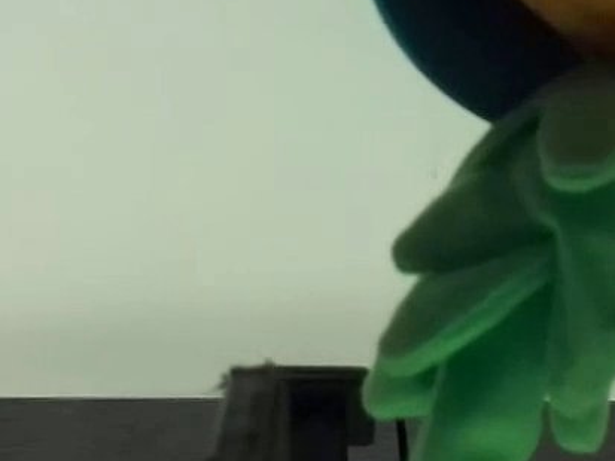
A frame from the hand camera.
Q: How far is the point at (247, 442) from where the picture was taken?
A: 13.5 centimetres.
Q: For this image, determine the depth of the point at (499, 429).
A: 16.9 centimetres.
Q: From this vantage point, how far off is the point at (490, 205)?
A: 16.7 centimetres.
